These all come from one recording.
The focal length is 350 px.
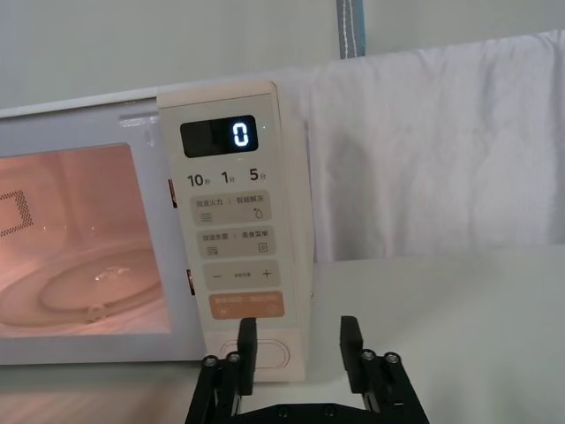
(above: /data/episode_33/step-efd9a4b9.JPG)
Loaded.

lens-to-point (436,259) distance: 0.507 m.
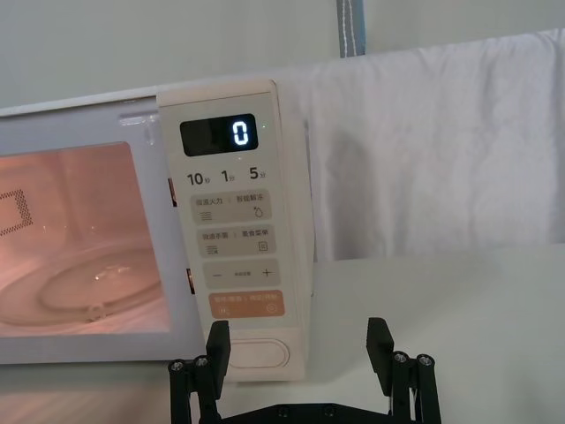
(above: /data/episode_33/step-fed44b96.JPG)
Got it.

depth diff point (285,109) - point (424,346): -0.057 m.
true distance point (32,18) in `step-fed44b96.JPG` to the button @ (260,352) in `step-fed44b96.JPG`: 0.873 m.
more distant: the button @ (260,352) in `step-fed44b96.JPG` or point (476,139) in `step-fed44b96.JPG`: Point (476,139) in `step-fed44b96.JPG`.
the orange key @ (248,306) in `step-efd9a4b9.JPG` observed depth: 0.271 m.
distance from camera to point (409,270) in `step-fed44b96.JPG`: 0.481 m.
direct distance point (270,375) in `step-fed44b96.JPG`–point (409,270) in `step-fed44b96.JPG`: 0.271 m.
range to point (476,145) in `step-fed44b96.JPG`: 0.548 m.
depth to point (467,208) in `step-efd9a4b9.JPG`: 0.574 m.
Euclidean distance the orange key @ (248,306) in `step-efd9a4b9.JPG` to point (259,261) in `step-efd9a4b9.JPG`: 0.040 m.
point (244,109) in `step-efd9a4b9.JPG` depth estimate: 0.229 m.
